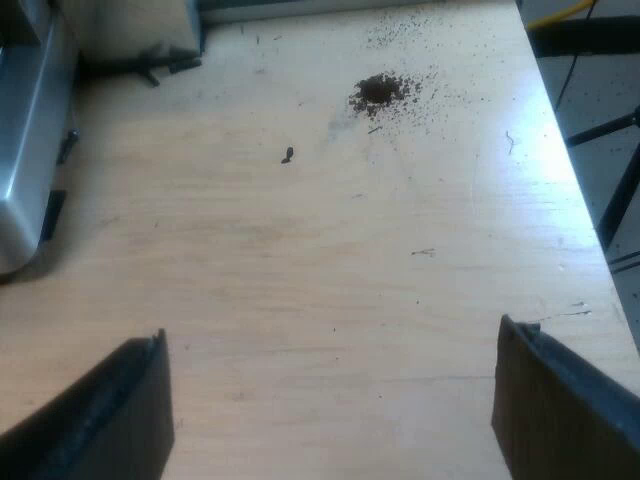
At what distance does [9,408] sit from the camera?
0.298m

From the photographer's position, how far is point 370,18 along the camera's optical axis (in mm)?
444

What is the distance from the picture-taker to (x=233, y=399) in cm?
29.1

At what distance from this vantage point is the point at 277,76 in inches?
16.43

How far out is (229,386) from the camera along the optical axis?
0.294m

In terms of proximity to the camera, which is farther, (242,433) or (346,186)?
(346,186)

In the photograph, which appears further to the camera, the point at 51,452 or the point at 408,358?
the point at 408,358

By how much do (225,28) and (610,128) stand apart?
0.734 meters

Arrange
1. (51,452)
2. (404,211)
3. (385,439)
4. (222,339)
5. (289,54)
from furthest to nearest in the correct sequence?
(289,54), (404,211), (222,339), (385,439), (51,452)

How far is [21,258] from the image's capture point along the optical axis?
320 millimetres

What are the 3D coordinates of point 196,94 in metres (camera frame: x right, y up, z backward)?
(-0.089, 0.105, -0.413)

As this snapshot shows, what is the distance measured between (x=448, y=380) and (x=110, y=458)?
0.224 metres

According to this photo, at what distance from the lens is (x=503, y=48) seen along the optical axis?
16.32 inches

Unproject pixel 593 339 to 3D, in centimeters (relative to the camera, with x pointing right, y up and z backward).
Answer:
(12.5, -4.2, -29.2)

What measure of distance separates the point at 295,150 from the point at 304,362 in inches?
5.58

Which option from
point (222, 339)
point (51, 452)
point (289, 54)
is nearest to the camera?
point (51, 452)

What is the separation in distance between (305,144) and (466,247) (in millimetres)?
121

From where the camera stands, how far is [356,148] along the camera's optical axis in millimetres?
375

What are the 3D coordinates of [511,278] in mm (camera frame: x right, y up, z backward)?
(94, -14, -314)

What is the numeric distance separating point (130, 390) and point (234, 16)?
15.76 inches

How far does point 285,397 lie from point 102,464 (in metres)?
0.213

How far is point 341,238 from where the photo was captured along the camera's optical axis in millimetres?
338
